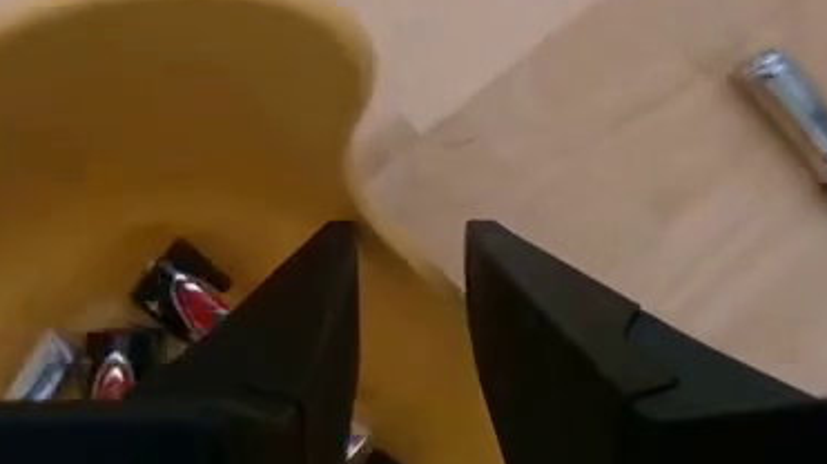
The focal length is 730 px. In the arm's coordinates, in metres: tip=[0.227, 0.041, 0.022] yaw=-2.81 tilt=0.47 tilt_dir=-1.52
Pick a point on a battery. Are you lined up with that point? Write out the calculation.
Battery: pixel (785, 92)
Spot straight below the gripper: (371, 245)
Offset right in the image ≈ 0.094 m
Offset up in the image ≈ 0.032 m
Image right, in the arm's axes = (cos(yaw), sin(yaw)) = (cos(-2.81), sin(-2.81)) = (-0.946, -0.326)
Image up, in the arm's axes = (-sin(yaw), cos(yaw)) = (0.326, -0.946)
Move = offset right × image right + offset up × image up = 0.094 × (-0.946, -0.326) + 0.032 × (0.326, -0.946) = (-0.078, -0.061) m
Target = tip + move = (0.227, 0.041) + (-0.078, -0.061) = (0.149, -0.020) m
Length of the move = √((-0.078)² + (-0.061)²) = 0.099 m
Lined up (within 0.02 m)? 0.099 ≥ 0.02, so no
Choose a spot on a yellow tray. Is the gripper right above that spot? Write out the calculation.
Yellow tray: pixel (130, 121)
Spot straight below the gripper: (371, 245)
Offset right in the image ≈ -0.046 m
Offset up in the image ≈ 0.023 m
Image right, in the arm's axes = (cos(yaw), sin(yaw)) = (cos(-2.81), sin(-2.81)) = (-0.946, -0.326)
Image up, in the arm's axes = (-sin(yaw), cos(yaw)) = (0.326, -0.946)
Move = offset right × image right + offset up × image up = -0.046 × (-0.946, -0.326) + 0.023 × (0.326, -0.946) = (0.051, -0.007) m
Target = tip + move = (0.227, 0.041) + (0.051, -0.007) = (0.278, 0.034) m
Length of the move = √(0.051² + (-0.007)²) = 0.051 m
Lined up (within 0.02 m)? 0.051 ≥ 0.02, so no
